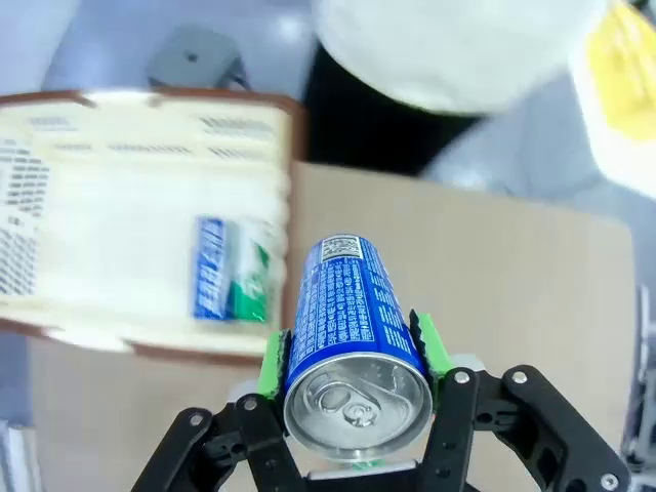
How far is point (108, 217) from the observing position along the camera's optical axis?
1.583ft

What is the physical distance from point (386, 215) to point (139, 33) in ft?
5.162

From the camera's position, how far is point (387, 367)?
11.5 cm

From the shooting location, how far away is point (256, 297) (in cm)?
46.4

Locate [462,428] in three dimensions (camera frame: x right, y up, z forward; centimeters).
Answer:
(3.5, -4.6, 8.5)

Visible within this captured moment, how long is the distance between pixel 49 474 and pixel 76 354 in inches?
9.10

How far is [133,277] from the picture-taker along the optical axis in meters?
0.480

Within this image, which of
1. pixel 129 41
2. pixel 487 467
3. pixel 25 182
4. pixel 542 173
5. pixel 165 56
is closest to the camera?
pixel 25 182

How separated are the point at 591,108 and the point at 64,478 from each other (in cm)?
136.8

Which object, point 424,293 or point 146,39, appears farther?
point 146,39

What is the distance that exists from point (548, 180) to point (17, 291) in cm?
211.6

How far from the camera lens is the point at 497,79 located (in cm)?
43.2

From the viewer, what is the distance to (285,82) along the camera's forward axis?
1444 millimetres

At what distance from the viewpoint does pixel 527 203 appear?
0.627 m

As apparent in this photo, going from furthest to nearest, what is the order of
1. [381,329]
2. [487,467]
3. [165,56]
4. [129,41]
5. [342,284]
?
[129,41] → [165,56] → [487,467] → [342,284] → [381,329]

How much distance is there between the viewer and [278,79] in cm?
144.1

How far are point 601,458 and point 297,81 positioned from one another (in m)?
1.601

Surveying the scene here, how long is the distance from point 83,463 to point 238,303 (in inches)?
14.80

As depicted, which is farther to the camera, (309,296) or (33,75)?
(33,75)

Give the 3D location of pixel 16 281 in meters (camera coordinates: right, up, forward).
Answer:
(-0.435, -0.041, 0.386)

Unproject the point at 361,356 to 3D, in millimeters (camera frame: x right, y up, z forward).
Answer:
(10, -33, 113)

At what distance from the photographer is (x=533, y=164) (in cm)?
169.5

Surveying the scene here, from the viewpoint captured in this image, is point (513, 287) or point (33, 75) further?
point (33, 75)
